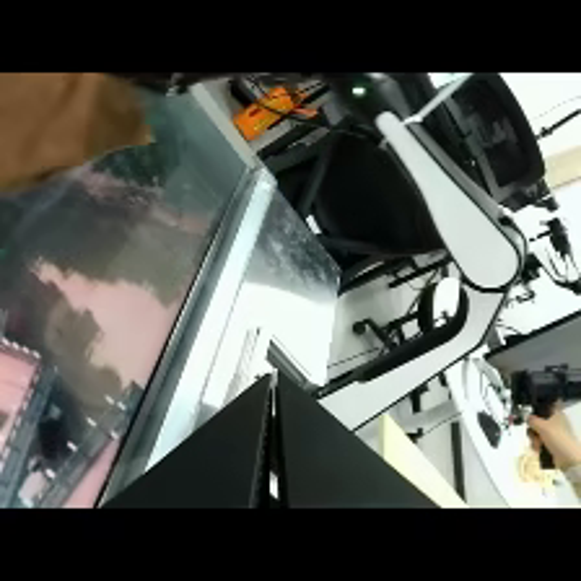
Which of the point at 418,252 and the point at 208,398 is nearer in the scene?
the point at 208,398

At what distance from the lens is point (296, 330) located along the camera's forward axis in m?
1.034

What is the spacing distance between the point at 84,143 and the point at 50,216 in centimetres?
13.4

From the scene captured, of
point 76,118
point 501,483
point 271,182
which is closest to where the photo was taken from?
point 76,118

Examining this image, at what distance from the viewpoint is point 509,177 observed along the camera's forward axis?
1.589m

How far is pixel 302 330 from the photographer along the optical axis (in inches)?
41.31

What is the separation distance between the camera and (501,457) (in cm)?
166.8

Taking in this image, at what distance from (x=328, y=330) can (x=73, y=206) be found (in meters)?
0.553

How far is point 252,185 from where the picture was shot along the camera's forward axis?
1.093m

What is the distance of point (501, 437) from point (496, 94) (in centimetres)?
88.7

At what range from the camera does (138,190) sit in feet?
2.714

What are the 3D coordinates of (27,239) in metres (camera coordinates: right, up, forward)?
(-0.250, 0.062, 0.640)

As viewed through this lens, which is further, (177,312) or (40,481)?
(177,312)

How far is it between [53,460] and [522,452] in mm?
1584

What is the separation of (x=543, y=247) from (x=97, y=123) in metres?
2.627

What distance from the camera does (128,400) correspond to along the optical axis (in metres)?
0.688

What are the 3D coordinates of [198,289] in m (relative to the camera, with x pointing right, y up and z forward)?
(-0.100, 0.016, 0.867)

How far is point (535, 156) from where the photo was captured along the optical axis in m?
1.551

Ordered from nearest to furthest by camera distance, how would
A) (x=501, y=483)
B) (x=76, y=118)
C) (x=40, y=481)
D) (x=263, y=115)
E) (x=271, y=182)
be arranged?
(x=40, y=481) → (x=76, y=118) → (x=271, y=182) → (x=501, y=483) → (x=263, y=115)

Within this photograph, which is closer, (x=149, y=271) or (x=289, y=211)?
(x=149, y=271)

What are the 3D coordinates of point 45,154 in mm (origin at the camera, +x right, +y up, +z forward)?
(-254, 165, 702)

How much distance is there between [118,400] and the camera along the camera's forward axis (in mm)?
674

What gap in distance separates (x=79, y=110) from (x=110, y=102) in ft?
0.226
